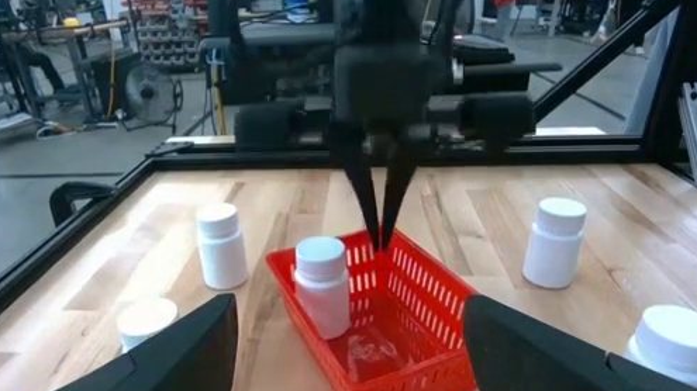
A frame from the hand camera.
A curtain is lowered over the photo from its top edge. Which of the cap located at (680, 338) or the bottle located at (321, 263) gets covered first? the bottle
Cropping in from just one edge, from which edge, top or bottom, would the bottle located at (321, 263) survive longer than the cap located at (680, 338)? bottom
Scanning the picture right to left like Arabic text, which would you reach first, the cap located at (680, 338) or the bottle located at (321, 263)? the cap
